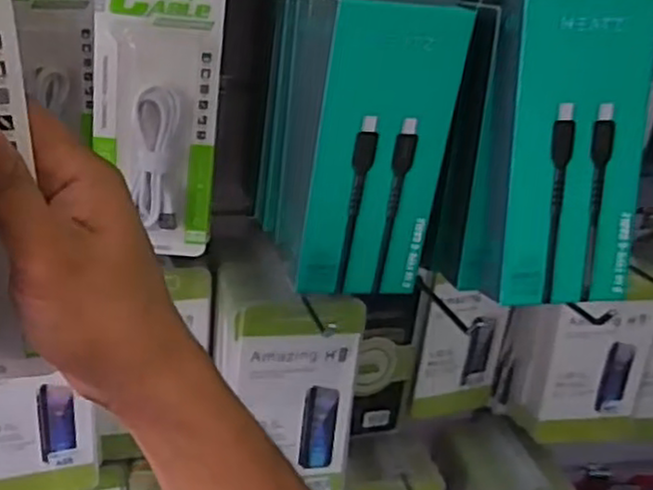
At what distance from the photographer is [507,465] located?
2.270 ft

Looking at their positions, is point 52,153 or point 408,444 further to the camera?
point 408,444

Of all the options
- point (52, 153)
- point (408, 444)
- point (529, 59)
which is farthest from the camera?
point (408, 444)

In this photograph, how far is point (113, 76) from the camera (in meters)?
0.449

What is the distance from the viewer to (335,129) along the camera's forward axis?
1.211ft

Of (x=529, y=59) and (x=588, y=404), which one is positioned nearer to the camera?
(x=529, y=59)

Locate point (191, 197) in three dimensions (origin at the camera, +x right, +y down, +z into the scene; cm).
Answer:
(-9.3, -3.3, 49.2)

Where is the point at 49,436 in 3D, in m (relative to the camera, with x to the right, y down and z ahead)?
(-0.199, 0.138, 0.503)

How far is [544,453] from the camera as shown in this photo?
706 mm

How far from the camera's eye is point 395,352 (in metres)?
0.640

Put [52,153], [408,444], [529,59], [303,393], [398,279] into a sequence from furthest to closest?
1. [408,444]
2. [303,393]
3. [398,279]
4. [529,59]
5. [52,153]

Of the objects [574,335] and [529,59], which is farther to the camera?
[574,335]

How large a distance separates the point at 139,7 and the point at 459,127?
0.204m

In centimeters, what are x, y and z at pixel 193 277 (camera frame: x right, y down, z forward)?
(-10.0, 2.5, 53.7)

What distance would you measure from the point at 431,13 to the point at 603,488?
0.645 m

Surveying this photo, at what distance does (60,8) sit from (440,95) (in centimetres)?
27.3

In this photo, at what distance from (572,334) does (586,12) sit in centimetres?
33.4

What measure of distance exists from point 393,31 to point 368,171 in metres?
0.071

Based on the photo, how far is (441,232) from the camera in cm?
44.1

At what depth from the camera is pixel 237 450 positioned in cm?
29.5

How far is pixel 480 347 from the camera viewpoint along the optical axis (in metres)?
0.678

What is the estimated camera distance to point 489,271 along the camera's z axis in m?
0.393

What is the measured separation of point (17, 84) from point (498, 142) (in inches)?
9.16
